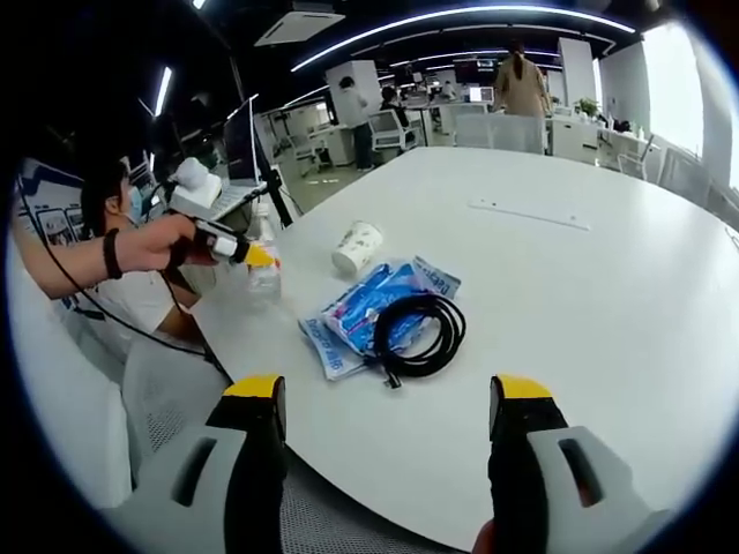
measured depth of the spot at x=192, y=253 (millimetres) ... 277
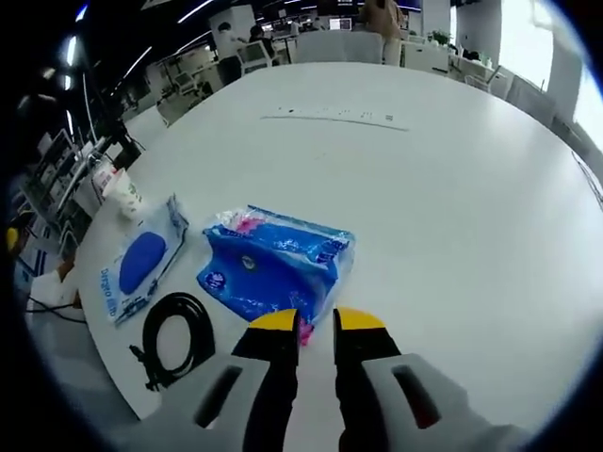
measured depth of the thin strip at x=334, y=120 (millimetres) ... 326
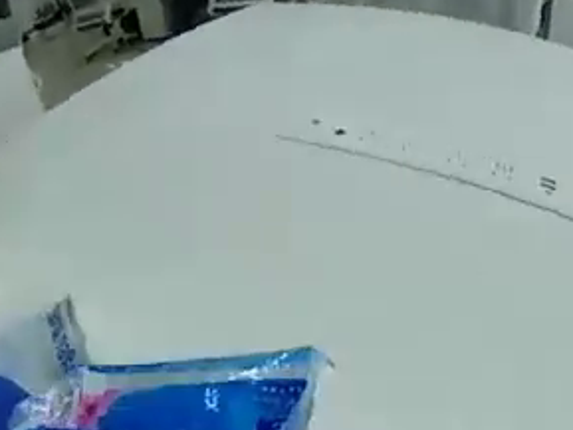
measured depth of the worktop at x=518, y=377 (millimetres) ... 186
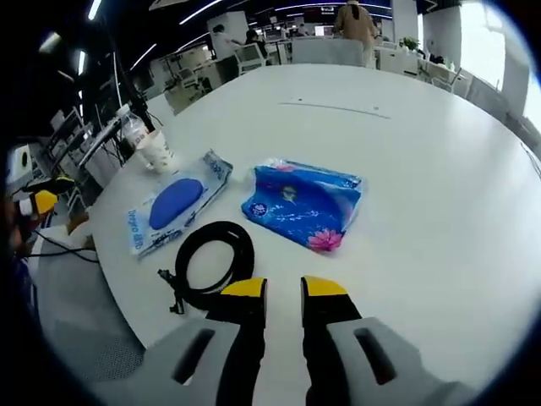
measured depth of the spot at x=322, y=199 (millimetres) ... 199
